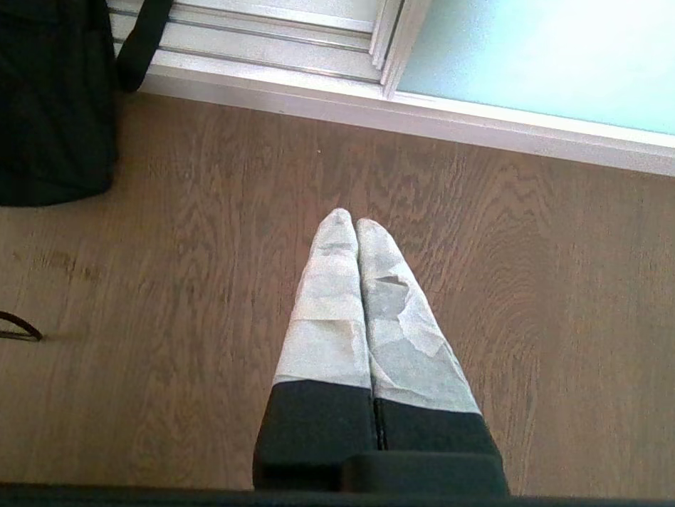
Q: Which of these is closer to the viewer: point 48,426 or point 460,148?
A: Point 48,426.
Q: Estimate depth: point 109,201. I need it in millimeters. A rough figure will do.
A: 581 mm.
Q: Point 218,190 — depth, in millimeters? A rough figure will do.
A: 598 mm.
Q: At what distance from the camera does point 266,336 appear, in millimeters? A rough figure will do.
A: 577 mm.
Q: Measure how far point 48,426 and point 218,190 are from each other. I need it in millimeters. A rough figure will do.
A: 357 mm.
Q: Range to point 506,188, in millimeters? A rough figure will do.
A: 652 mm.
